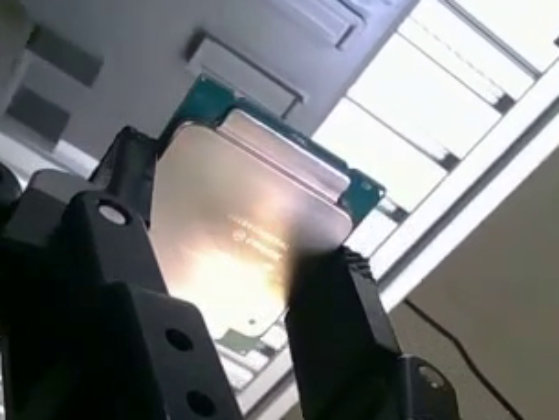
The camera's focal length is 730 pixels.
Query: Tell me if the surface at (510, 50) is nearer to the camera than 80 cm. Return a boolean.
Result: true
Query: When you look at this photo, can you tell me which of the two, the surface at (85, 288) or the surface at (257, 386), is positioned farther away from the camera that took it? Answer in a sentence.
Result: Measured from the camera, the farther of the surface at (85, 288) and the surface at (257, 386) is the surface at (257, 386).
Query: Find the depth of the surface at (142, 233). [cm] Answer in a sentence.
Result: The surface at (142, 233) appears at a camera distance of 10.6 cm.
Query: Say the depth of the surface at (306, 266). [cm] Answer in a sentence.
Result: From the lens, the surface at (306, 266) is about 15.2 cm away.
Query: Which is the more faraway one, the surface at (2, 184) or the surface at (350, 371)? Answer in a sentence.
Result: Between the surface at (2, 184) and the surface at (350, 371), the one lying at greater depth is the surface at (350, 371).
